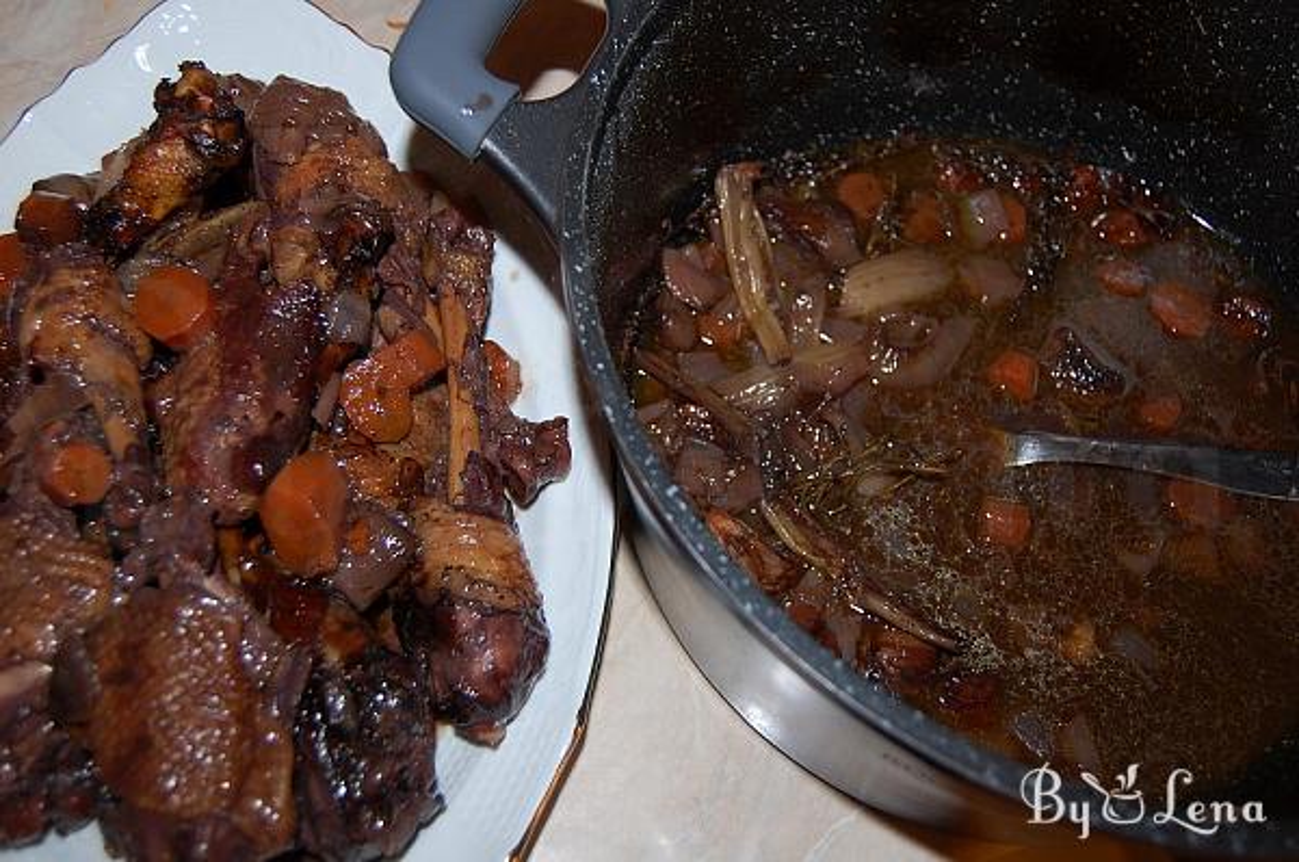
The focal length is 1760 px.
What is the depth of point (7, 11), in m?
0.644
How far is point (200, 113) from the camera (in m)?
0.539
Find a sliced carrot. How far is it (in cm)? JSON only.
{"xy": [306, 514], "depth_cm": 50.2}
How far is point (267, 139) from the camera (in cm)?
54.3
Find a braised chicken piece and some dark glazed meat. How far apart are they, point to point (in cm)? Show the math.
Braised chicken piece: at (475, 527), depth ≈ 51.5 cm
Dark glazed meat: at (241, 390), depth ≈ 50.5 cm
Difference across the image ≈ 7.7 cm
Depth difference = 51.5 − 50.5 = 1.0 cm
Distance = √(difference across the image² + depth difference²) = √(7.7² + 1.0²) = 7.8 cm
